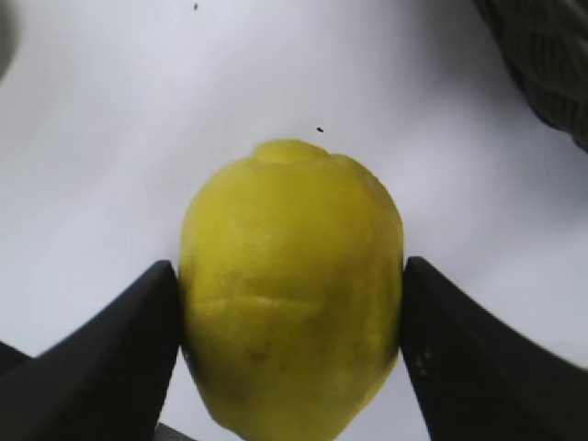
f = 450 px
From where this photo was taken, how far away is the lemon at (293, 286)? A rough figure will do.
About 0.10 metres.
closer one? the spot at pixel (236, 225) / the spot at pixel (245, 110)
The spot at pixel (236, 225).
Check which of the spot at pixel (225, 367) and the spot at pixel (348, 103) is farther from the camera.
The spot at pixel (348, 103).
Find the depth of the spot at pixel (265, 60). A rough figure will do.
About 0.16 metres.
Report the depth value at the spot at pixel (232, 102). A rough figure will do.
About 0.17 metres.
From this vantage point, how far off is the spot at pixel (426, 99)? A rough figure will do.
About 0.17 metres.
